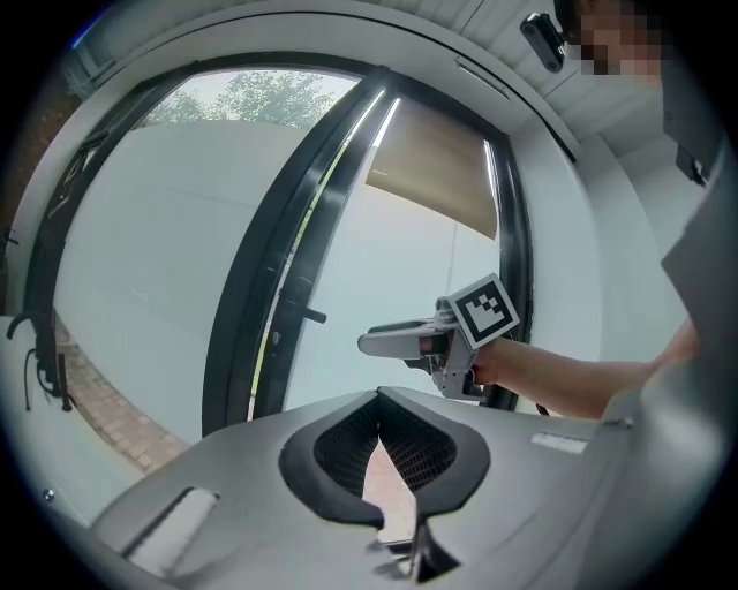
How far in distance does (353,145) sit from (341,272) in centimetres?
51.0

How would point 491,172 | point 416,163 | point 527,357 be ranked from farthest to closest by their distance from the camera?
point 491,172
point 416,163
point 527,357

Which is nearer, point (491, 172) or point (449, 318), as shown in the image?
point (449, 318)

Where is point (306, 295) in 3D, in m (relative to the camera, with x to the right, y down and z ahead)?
(-0.171, 0.002, 0.446)

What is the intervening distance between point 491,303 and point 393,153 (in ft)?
2.372

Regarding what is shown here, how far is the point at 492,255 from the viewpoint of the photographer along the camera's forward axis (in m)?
0.663

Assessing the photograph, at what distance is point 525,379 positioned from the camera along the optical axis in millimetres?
158

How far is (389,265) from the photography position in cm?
53.0

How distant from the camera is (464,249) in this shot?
62.0 cm

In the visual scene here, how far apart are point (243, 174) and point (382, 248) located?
1.785ft

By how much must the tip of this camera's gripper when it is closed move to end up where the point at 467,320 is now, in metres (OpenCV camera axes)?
(0.096, -0.025, 0.062)

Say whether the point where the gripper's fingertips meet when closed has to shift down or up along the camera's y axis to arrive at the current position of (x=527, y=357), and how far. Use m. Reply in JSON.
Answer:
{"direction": "down", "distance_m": 0.023}

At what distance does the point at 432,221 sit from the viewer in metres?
0.600

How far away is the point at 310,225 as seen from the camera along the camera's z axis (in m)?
0.469

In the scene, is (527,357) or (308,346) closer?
(527,357)

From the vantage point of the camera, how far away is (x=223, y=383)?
0.279m

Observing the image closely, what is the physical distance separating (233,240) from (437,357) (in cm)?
57.4

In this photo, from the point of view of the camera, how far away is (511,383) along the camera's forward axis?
16.7cm

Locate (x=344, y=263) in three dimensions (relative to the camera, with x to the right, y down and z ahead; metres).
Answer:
(-0.077, -0.092, 0.496)

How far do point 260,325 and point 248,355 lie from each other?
7.0 cm

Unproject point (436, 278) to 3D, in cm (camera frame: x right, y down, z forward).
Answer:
(22.2, -5.7, 56.8)

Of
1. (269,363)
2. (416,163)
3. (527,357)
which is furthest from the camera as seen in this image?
(416,163)

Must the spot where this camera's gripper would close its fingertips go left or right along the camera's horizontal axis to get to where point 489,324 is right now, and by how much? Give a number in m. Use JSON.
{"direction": "right", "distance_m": 0.119}

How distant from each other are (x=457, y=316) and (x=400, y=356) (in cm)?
8.5

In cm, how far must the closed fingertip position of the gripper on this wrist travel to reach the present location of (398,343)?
10.3

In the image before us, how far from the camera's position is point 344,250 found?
0.501 metres

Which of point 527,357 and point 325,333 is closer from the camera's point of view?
point 527,357
